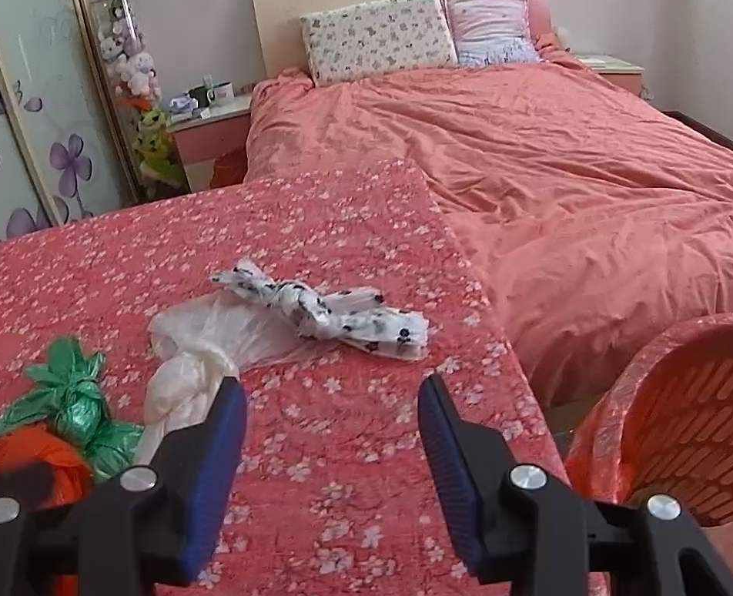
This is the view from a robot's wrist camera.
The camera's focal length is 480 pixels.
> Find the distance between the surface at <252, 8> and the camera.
~198.7 centimetres.
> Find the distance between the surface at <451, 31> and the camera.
~197.5 centimetres.
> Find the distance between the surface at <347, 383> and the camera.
~26.1 centimetres.
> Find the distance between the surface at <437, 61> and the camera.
~194.9 centimetres.
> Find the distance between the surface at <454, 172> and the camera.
~107.4 centimetres.
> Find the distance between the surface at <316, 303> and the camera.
~28.0 centimetres.
